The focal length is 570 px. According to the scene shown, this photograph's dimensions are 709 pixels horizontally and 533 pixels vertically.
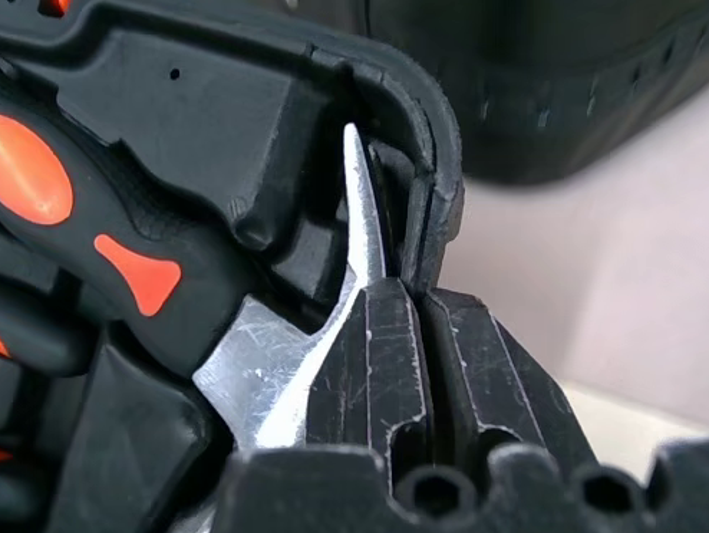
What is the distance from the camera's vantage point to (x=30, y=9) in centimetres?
14.6

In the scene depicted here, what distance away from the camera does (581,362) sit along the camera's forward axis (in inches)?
7.54

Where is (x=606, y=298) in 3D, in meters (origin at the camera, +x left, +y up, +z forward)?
(-0.094, -0.012, 0.208)

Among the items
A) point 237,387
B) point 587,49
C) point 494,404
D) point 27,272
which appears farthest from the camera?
point 587,49

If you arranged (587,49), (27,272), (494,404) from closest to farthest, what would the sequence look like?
(494,404) → (27,272) → (587,49)

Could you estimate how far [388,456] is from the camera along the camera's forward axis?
0.207 feet

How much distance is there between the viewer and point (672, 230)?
0.226m

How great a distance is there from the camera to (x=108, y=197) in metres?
0.139

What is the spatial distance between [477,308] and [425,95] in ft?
0.169

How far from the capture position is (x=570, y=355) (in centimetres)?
19.4

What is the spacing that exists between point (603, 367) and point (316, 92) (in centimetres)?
13.3

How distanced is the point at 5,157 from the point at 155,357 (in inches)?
2.42

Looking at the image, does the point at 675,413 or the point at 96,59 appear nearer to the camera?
the point at 96,59

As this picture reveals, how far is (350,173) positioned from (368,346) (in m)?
0.062

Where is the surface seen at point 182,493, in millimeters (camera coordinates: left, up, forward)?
(43, -57, 142)

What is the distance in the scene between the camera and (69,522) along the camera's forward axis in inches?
5.82

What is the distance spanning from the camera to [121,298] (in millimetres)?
140

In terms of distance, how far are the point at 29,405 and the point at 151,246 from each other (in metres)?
0.065

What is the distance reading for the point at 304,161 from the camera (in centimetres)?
13.5

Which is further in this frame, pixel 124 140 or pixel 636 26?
pixel 636 26

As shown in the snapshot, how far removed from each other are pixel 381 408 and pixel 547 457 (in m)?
0.020

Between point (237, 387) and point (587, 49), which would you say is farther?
point (587, 49)

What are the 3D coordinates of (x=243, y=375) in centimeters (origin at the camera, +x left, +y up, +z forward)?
(2.5, -2.4, 12.7)
